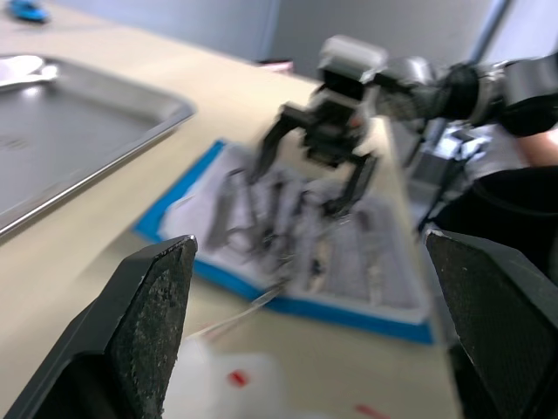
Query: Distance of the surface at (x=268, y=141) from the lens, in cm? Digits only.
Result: 29.9
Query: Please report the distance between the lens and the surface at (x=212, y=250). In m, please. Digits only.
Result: 0.213
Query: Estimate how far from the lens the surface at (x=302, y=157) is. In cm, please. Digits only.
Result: 37.2
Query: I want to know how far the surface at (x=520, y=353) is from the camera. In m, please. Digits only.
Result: 0.063
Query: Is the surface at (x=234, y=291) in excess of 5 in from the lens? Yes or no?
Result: yes
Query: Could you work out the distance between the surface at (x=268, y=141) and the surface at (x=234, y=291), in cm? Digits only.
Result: 14.9
